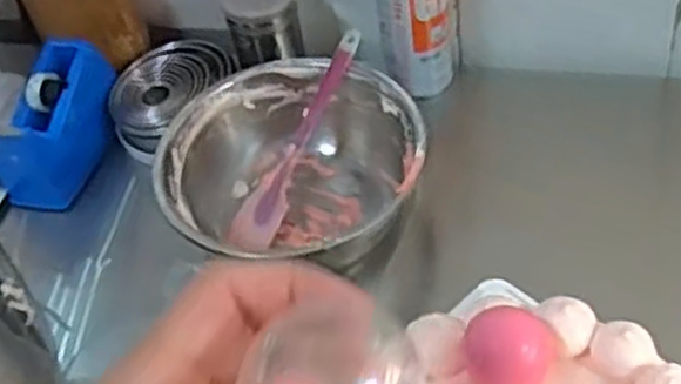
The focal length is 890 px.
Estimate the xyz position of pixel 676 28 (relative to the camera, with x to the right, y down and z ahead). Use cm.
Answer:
(30.5, -14.8, 77.7)

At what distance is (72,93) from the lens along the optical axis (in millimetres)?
789

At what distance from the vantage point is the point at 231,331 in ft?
0.80

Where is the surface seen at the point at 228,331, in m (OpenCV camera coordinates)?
(-0.029, 0.037, 0.242)

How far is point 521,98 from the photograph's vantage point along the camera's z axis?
0.87 metres

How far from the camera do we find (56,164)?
2.586 feet

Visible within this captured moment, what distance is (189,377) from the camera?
0.23 metres

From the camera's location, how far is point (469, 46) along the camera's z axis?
0.85 metres

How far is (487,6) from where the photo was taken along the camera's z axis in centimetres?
81.5

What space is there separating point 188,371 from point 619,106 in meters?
0.71

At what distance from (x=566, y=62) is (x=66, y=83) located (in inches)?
18.22

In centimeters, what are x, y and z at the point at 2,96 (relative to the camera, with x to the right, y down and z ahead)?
(-31.3, -9.0, 84.3)

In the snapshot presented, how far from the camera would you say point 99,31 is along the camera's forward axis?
830 millimetres

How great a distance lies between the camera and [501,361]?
1.164ft
